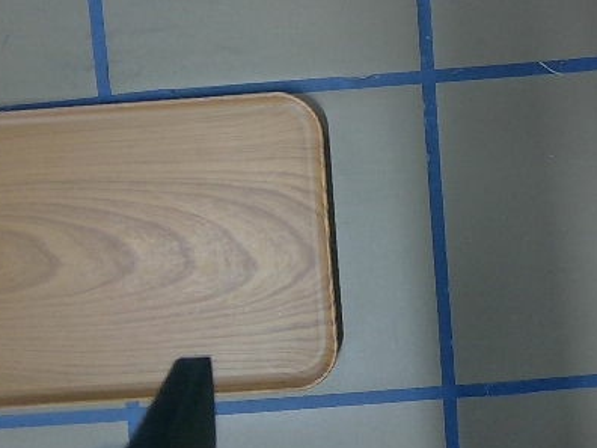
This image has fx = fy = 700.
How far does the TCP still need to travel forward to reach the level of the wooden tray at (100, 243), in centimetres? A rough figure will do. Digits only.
36
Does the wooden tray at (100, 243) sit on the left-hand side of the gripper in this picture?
yes
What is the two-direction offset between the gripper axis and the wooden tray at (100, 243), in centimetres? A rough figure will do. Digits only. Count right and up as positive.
-22, -8
